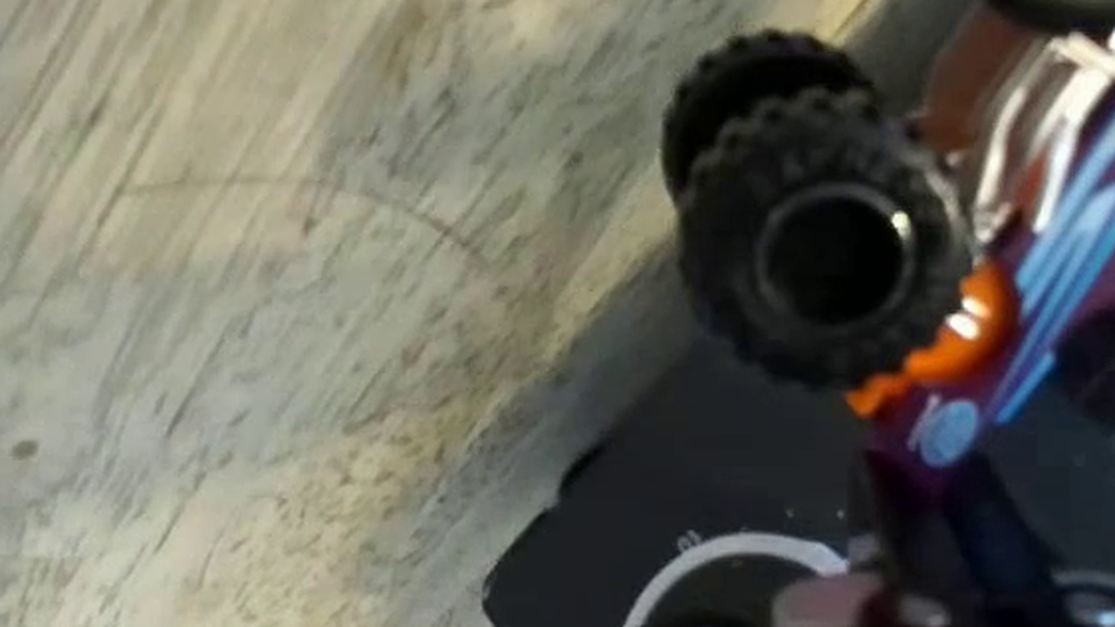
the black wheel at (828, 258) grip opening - 2.7 cm
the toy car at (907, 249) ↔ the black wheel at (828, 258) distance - 0.7 cm
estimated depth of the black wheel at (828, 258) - 13.5 cm
